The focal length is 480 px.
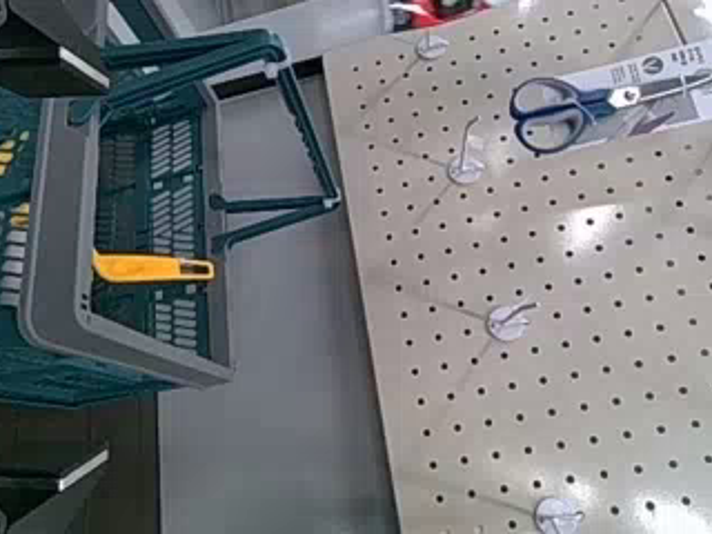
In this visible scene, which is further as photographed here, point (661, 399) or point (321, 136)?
point (321, 136)

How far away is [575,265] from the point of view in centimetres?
48.1

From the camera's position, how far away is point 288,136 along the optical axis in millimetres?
625

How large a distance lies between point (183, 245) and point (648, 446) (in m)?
0.455

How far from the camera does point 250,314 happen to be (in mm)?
561

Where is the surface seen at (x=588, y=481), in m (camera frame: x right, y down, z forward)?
(0.203, 0.189, 0.423)

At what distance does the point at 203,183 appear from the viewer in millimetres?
464

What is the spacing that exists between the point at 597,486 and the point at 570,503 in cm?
2.8

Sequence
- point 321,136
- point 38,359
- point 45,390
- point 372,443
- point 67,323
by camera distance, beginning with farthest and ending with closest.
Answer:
point 321,136
point 372,443
point 45,390
point 38,359
point 67,323

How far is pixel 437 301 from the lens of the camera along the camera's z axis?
1.614ft

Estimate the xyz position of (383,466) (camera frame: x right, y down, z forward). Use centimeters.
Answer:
(2.8, 20.3, 48.7)

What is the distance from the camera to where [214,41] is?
26.0 centimetres

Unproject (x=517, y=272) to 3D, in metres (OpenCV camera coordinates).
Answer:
(0.162, 0.006, 0.488)

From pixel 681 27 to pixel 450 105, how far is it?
0.873 feet

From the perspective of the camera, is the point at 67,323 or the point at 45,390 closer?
the point at 67,323

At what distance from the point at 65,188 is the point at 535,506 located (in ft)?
1.428

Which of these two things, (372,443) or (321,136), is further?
(321,136)

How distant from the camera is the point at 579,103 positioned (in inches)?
17.02

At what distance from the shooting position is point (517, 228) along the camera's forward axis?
50.2 cm

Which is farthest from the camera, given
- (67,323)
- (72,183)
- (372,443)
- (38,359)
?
(372,443)

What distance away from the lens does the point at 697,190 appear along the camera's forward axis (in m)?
0.486

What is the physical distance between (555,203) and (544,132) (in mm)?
85

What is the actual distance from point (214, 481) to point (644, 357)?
17.63 inches
